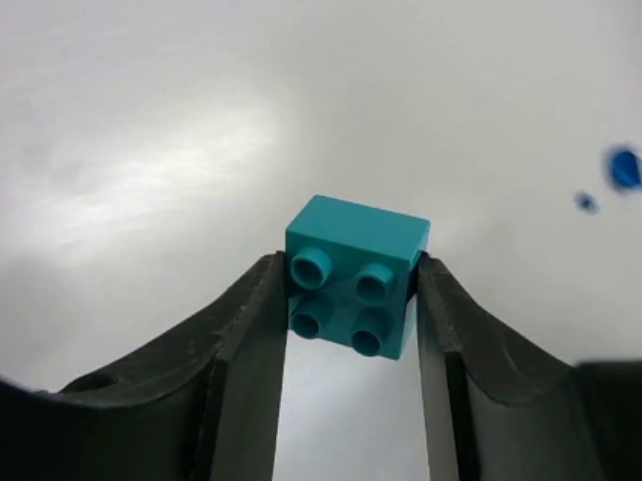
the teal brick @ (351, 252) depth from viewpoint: 5.4 in
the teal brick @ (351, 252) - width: 1.1 in
